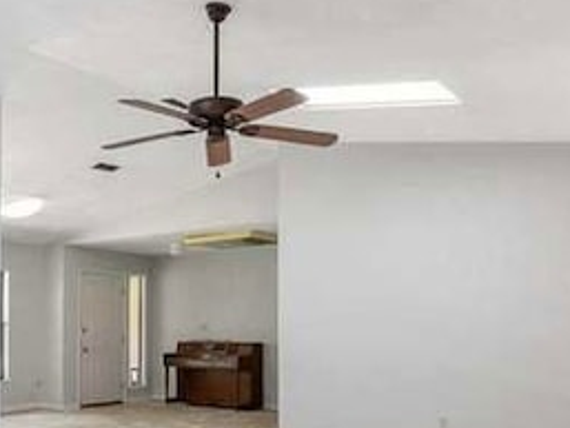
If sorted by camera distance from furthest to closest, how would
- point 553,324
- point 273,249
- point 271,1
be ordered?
point 273,249, point 553,324, point 271,1

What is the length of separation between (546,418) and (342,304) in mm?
1901

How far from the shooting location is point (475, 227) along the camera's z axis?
6693mm

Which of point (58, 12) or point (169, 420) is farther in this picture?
point (169, 420)

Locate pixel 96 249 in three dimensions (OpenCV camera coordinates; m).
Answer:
(-2.61, 0.49, 10.63)

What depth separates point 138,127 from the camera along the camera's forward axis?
6.90 metres

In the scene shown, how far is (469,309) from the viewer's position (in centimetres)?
664

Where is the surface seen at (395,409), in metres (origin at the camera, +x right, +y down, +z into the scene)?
(0.94, 1.69, 6.82)

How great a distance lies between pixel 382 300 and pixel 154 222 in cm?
350

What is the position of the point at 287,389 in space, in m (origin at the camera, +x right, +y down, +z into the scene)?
(0.01, 1.65, 7.33)

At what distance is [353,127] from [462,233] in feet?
4.25

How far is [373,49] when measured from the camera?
4.47m

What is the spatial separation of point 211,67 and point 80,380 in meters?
6.33

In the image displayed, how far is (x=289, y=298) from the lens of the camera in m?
7.42

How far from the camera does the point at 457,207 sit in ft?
22.3

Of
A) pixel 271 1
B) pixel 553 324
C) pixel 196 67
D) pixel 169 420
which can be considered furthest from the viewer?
pixel 169 420

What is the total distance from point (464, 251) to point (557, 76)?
2.34 metres

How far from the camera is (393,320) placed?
6933 mm

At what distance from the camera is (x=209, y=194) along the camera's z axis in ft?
29.9

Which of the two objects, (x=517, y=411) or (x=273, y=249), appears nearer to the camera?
(x=517, y=411)

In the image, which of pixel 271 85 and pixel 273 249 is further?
pixel 273 249

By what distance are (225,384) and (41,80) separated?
224 inches

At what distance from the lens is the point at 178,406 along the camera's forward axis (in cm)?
1030
